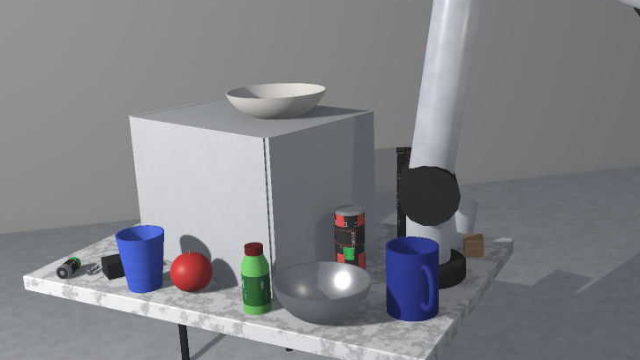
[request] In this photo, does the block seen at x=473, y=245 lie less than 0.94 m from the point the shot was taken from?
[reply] no
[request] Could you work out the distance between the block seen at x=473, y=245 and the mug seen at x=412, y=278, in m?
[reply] roughly 0.30 m
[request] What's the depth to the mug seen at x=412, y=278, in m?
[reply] roughly 1.12 m
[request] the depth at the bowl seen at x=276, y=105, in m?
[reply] roughly 1.27 m
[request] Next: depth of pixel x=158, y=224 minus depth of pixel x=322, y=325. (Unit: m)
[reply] roughly 0.29 m
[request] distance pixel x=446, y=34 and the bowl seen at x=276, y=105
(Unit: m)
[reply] roughly 0.31 m
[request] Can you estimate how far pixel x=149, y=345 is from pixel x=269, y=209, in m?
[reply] roughly 1.78 m
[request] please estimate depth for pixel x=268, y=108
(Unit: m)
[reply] roughly 1.27 m
